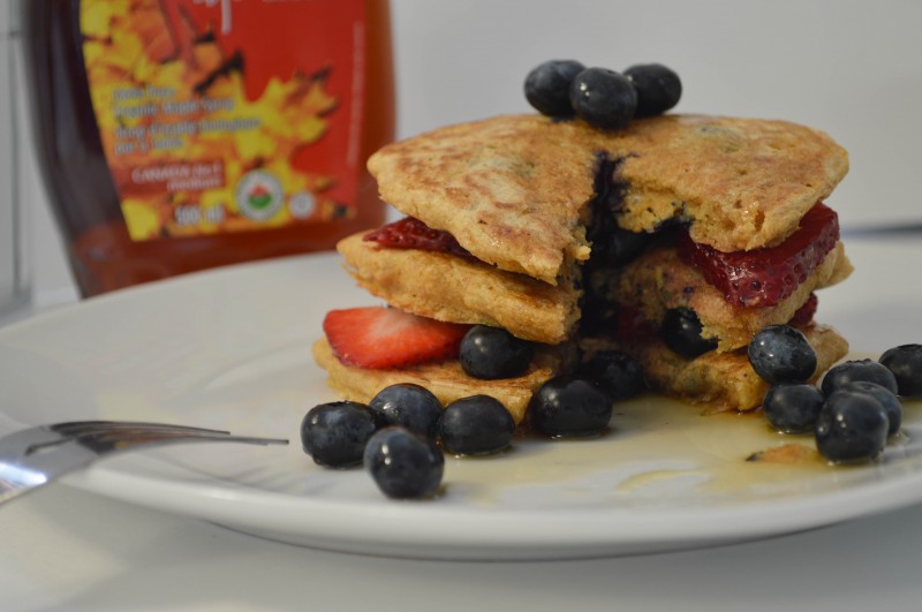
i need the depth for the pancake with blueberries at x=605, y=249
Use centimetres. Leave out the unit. 36.6
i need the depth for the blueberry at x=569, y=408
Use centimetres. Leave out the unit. 32.5
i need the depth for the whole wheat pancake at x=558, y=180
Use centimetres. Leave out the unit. 35.4
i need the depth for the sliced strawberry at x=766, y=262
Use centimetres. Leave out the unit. 34.1
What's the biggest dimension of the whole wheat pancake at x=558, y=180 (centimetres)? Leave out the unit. 9.1
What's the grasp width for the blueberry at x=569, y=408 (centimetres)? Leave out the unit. 1.5
